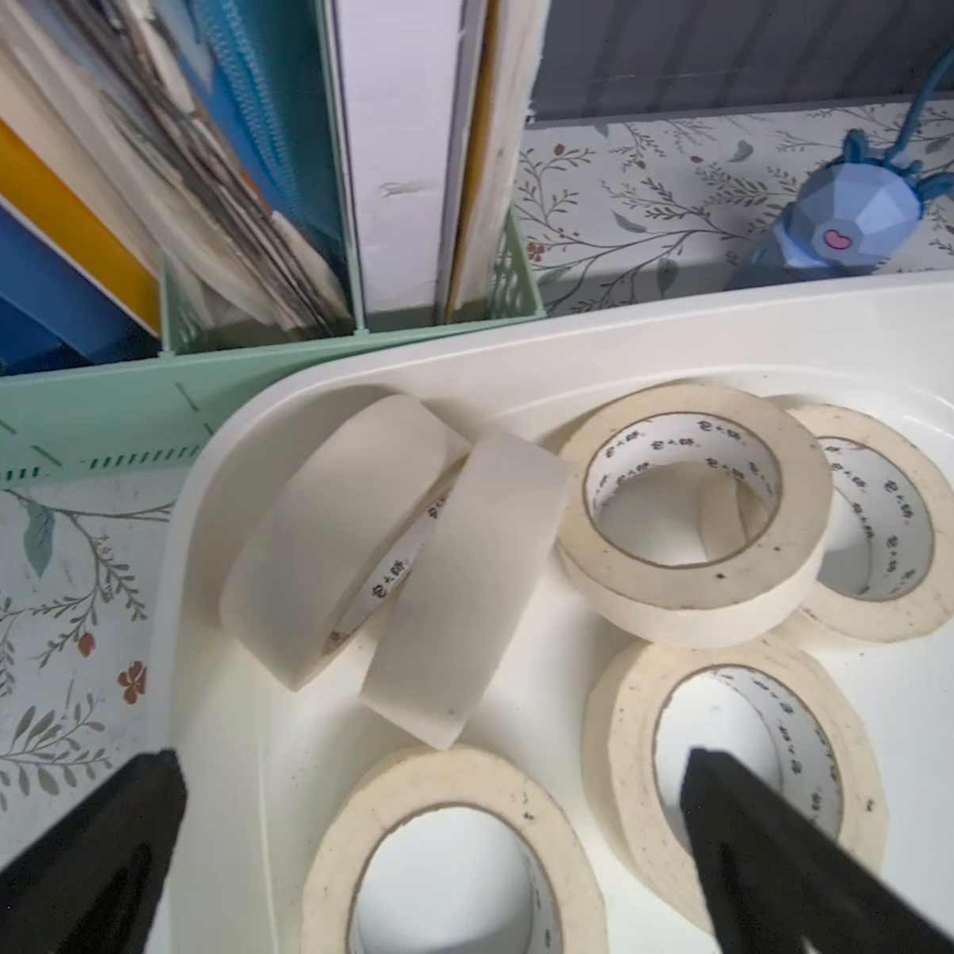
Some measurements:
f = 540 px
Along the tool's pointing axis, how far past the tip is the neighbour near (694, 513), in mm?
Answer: That'd be 193 millimeters.
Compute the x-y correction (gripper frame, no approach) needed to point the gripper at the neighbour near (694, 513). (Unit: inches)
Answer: You'd move 5.9 inches to the right and 2.5 inches down.
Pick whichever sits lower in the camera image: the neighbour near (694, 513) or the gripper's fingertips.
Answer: In the camera image, the gripper's fingertips appear lower than the neighbour near (694, 513).
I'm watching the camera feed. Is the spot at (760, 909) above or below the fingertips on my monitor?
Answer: The spot at (760, 909) appears below the fingertips in the image.
